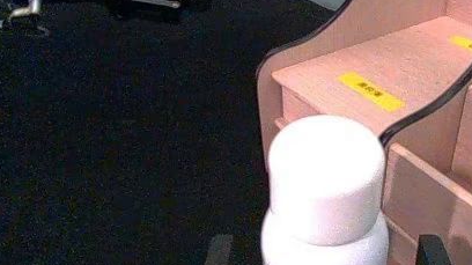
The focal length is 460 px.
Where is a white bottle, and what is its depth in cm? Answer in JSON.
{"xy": [324, 230], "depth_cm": 13.2}
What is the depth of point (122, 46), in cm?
53.8
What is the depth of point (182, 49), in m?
0.531
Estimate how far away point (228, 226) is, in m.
0.302
